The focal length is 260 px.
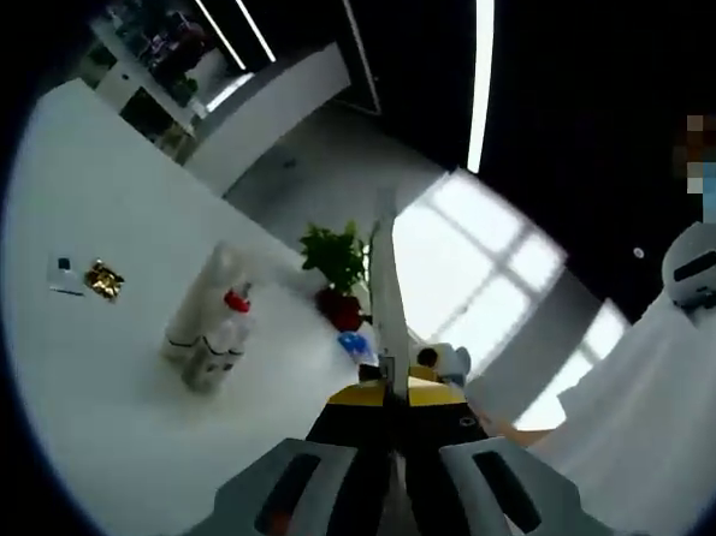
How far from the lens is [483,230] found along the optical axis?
2413 mm

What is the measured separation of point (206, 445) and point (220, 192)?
302.0 cm

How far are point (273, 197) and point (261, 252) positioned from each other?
224.5cm

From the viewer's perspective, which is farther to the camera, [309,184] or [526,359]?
[309,184]

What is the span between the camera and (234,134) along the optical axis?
7.171 ft

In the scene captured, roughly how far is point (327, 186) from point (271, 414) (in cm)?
286.7

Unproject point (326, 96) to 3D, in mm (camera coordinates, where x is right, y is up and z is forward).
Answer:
(-429, 2012, 2507)

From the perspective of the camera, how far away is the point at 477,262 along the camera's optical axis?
7.666 feet

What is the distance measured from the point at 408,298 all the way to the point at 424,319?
0.253 metres

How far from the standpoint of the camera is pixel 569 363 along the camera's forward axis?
1.714m

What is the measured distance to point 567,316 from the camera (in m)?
1.861

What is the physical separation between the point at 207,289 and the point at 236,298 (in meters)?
0.051

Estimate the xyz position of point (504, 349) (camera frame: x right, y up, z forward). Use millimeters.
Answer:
(1329, -753, 1974)

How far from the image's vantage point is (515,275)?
218.5 cm

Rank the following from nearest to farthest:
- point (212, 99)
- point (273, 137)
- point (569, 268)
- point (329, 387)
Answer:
point (329, 387) < point (569, 268) < point (273, 137) < point (212, 99)

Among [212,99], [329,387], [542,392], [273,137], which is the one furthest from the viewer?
[212,99]

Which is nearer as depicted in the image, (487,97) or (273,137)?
(487,97)

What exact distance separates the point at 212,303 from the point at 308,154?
328.2cm

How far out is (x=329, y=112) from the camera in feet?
10.849

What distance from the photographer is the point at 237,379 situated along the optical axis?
0.352 metres

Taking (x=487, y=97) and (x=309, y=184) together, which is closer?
(x=487, y=97)

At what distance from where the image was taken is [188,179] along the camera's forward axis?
0.858 m

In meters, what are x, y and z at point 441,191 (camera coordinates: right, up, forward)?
(0.912, 0.859, 2.652)
